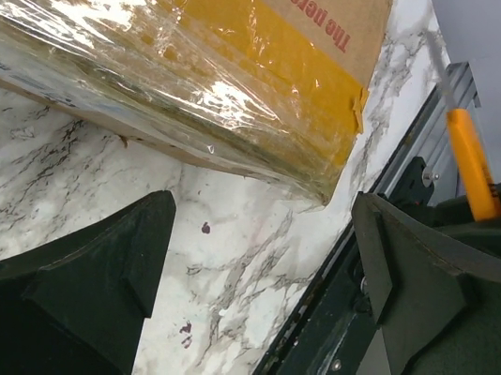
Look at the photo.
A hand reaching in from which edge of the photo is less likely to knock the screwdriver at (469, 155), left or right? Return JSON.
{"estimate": "left"}
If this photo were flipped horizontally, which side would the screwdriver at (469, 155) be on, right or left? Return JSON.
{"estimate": "left"}
